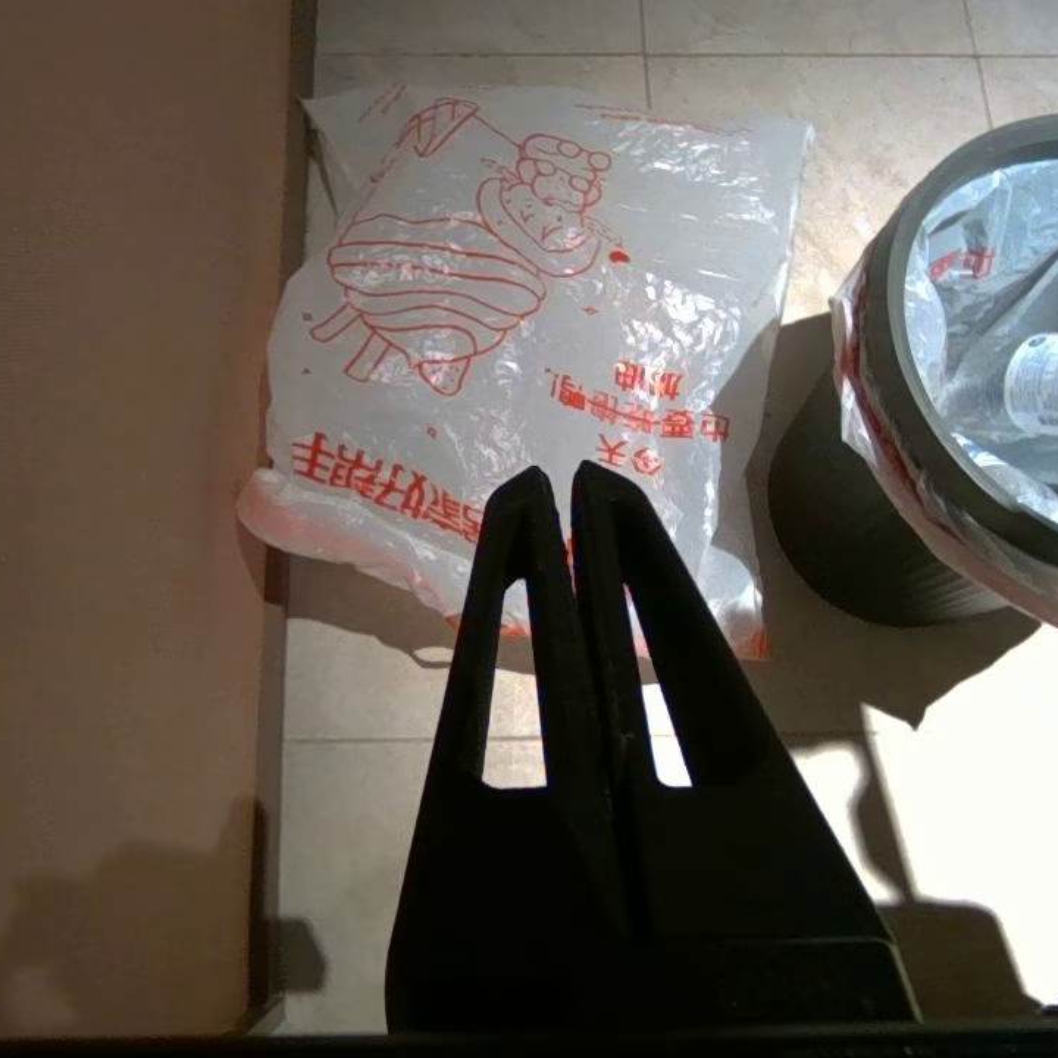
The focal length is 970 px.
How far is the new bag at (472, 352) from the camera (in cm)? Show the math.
Actual size ≈ 36.8 cm
Edge pixels: (273, 329), (762, 386)
Apparent size = √((762 - 273)² + (386 - 329)²) = 492 px
Depth = focal length · actual size / apparent size = 970 · 36.8 / 492 = 72.6 cm
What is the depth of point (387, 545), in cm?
59.3
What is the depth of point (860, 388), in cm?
51.5
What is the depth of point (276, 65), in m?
0.764
